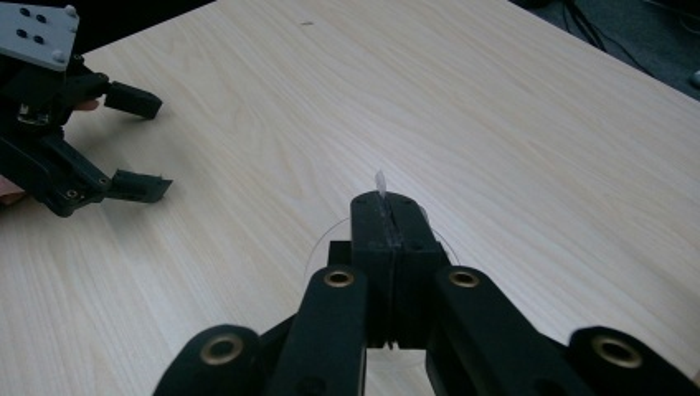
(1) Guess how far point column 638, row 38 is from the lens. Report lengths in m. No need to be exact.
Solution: I'd estimate 1.43 metres.
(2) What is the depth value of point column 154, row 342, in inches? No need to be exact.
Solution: The depth is 9 inches.
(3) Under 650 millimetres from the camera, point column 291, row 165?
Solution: yes
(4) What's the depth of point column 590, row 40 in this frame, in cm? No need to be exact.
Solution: The camera is 142 centimetres from point column 590, row 40.
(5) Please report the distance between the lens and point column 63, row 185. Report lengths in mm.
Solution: 221 millimetres, roughly.
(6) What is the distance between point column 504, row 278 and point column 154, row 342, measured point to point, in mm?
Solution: That's roughly 240 millimetres.
